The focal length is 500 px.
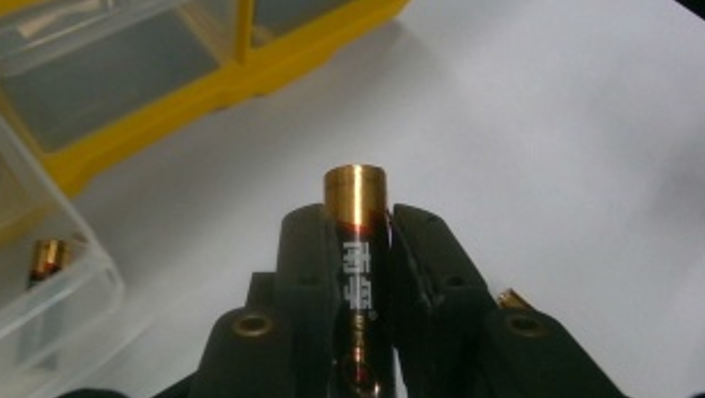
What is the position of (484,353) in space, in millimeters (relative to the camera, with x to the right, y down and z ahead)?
(18, 22, 71)

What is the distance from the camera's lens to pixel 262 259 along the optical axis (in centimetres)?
24.2

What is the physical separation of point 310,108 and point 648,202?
0.223 metres

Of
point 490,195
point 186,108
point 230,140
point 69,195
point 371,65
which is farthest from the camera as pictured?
point 371,65

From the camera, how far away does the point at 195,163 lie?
258 mm

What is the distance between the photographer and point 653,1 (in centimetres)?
44.7

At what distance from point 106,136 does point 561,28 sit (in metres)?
0.340

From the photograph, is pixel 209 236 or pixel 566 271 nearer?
pixel 209 236

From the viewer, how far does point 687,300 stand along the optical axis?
30.2 centimetres

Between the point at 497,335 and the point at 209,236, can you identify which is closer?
the point at 497,335

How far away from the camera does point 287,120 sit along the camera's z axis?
0.288 metres

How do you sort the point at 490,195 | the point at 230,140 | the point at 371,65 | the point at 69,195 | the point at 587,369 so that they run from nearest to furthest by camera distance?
the point at 587,369, the point at 69,195, the point at 230,140, the point at 490,195, the point at 371,65

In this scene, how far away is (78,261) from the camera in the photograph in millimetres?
121

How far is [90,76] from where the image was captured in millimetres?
198

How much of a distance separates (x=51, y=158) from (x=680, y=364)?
1.102 ft

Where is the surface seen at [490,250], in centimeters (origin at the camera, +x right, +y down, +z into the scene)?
(7.6, 2.9, 28.2)

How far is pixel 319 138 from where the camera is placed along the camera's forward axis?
11.34 inches

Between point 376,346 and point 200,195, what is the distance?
0.610ft

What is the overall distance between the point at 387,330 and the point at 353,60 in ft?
0.861

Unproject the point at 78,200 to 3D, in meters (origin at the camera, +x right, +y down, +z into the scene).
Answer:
(-0.134, 0.000, 0.230)

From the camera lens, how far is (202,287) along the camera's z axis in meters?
0.228

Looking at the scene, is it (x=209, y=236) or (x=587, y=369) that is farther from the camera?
(x=209, y=236)

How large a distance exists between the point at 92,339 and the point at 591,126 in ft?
1.084
